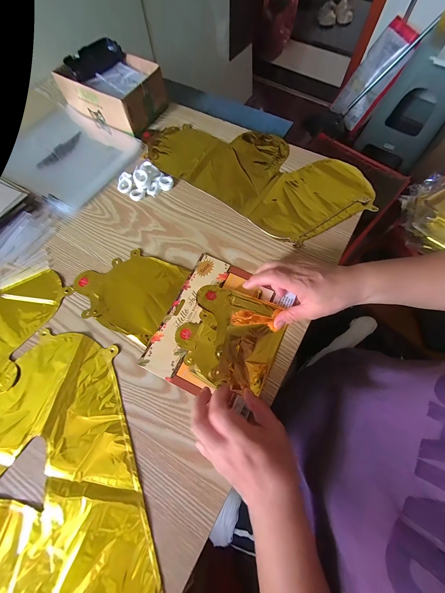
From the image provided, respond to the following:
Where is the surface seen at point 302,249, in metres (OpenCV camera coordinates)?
(0.130, -0.077, 0.367)

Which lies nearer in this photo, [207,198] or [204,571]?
[207,198]

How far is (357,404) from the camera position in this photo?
286 millimetres

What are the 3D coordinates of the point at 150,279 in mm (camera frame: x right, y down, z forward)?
(-113, -26, 355)

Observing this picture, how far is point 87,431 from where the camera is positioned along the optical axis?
281mm

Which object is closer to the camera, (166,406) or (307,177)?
(166,406)

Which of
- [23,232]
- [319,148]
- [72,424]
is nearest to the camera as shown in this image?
[72,424]

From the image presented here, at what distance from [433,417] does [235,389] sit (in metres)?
0.189

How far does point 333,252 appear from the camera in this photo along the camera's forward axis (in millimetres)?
366

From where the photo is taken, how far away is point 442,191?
2.166 ft

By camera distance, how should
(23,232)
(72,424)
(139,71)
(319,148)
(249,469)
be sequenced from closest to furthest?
(249,469) → (72,424) → (23,232) → (139,71) → (319,148)

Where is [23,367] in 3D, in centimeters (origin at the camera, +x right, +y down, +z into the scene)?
(-27.8, 9.8, 31.6)

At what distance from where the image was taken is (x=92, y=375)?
309 millimetres

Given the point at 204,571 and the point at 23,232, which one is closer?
the point at 23,232

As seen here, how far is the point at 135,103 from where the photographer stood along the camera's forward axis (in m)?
0.439

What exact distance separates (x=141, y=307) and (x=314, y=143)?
889 millimetres

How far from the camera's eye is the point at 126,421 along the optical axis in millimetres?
286

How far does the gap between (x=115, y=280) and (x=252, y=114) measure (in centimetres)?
49.3

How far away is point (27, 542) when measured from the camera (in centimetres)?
24.5

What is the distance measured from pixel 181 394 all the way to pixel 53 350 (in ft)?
0.641

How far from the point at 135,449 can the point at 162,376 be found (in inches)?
3.46

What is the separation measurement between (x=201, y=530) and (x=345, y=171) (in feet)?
1.881

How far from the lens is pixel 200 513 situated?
0.819 ft
